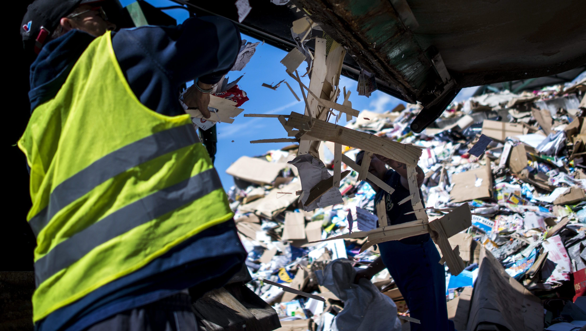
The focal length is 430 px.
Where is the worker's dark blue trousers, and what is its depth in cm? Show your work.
Location: (419, 282)
Edge pixels: (398, 241), (442, 330)
Size in pixels = sqrt((442 - 398)^2 + (330 - 241)^2) = 99 px
Real size ≈ 61.9 cm
Depth = focal length * real size / size in pixels = 430 * 61.9 / 99 = 268.9 cm
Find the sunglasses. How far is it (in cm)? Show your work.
Location: (92, 9)
Edge pixels: (67, 15), (105, 13)
Size in pixels = sqrt((105 - 67)^2 + (15 - 13)^2) = 38 px
Real size ≈ 12.7 cm
Depth = focal length * real size / size in pixels = 430 * 12.7 / 38 = 143.7 cm
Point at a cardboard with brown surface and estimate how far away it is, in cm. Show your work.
Location: (356, 139)
Edge pixels: (288, 120), (418, 157)
Size in pixels = sqrt((418 - 288)^2 + (157 - 120)^2) = 135 px
Real size ≈ 59.7 cm
Depth = focal length * real size / size in pixels = 430 * 59.7 / 135 = 190.2 cm
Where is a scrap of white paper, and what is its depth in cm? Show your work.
Location: (312, 178)
Edge pixels: (300, 155), (327, 205)
Size in pixels = sqrt((327 - 300)^2 + (205 - 155)^2) = 57 px
Real size ≈ 27.1 cm
Depth = focal length * real size / size in pixels = 430 * 27.1 / 57 = 204.4 cm
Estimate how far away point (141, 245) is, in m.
1.15
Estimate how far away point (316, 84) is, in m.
1.88
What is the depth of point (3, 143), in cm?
199.9
